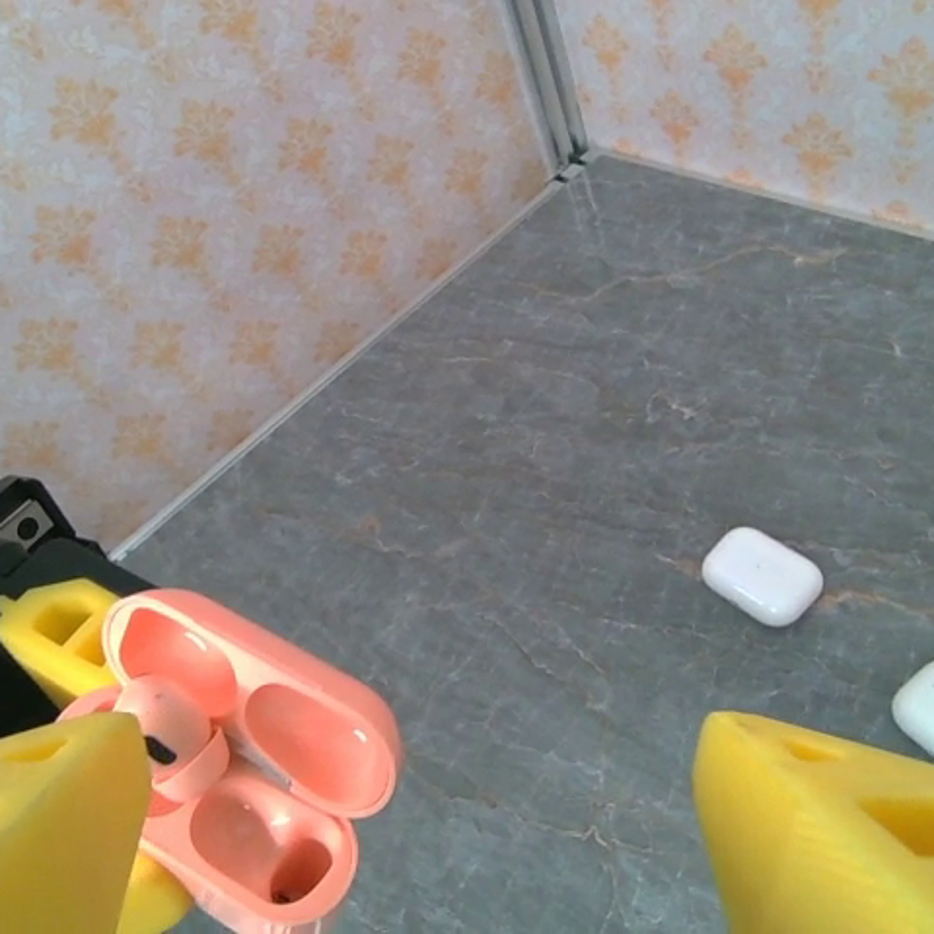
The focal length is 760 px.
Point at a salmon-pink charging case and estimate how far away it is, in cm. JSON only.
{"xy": [275, 748], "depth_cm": 13.3}
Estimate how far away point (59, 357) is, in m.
0.65
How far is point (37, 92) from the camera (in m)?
0.56
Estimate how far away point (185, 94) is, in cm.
61.2
